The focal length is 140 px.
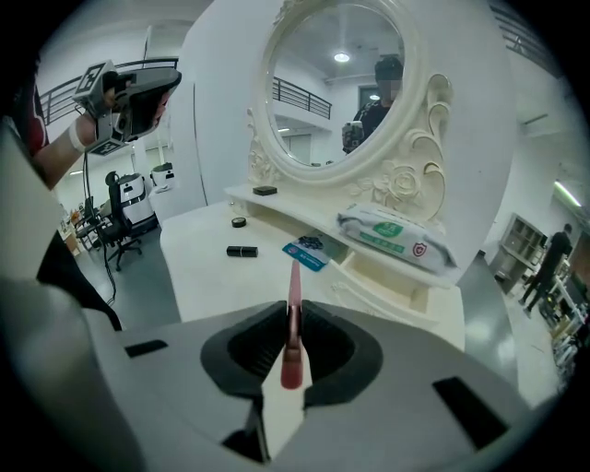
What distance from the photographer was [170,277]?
244 millimetres

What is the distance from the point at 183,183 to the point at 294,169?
1481 mm

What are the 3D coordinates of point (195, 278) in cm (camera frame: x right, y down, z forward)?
(-20.6, 9.4, 25.0)

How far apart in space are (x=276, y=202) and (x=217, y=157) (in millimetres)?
1476

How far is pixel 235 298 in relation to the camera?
0.731 ft

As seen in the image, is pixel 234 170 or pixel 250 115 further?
pixel 234 170

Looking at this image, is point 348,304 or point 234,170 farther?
point 234,170

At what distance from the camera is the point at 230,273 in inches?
10.68

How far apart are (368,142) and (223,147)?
65.75 inches

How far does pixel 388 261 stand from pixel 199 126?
1.851 metres

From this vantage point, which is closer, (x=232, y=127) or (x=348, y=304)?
(x=348, y=304)

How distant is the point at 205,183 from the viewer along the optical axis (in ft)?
4.475

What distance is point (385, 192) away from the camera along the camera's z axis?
25.7cm

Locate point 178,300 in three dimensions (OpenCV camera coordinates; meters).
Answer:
(-0.217, 0.124, 0.202)

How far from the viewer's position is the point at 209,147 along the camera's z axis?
1241 millimetres

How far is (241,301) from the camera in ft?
0.716

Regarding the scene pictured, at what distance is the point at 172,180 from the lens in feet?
3.665
